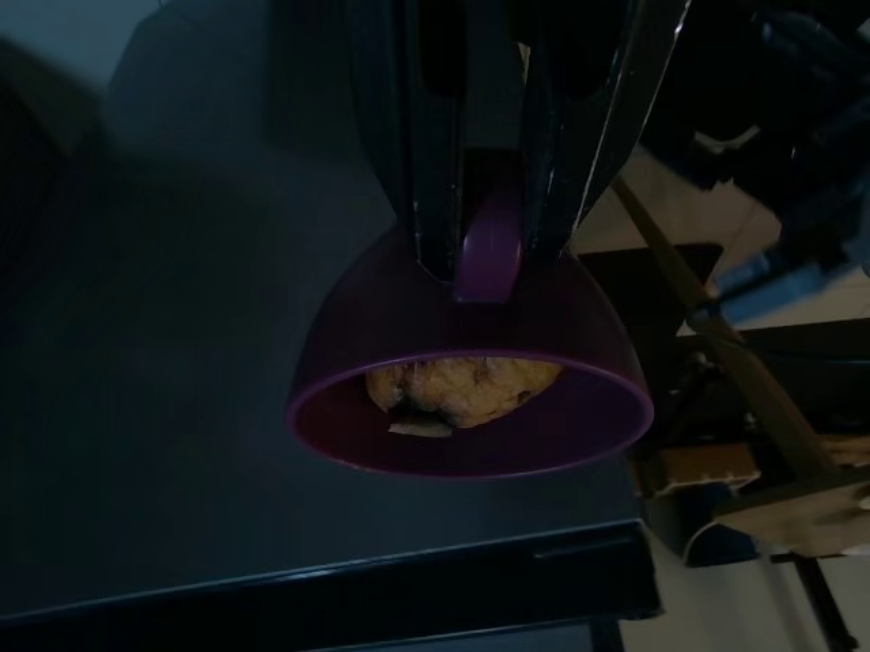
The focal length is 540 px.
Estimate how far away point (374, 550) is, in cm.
29.3
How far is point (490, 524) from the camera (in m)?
0.282
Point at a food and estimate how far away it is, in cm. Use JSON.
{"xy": [460, 393], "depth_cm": 15.0}
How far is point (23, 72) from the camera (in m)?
0.865
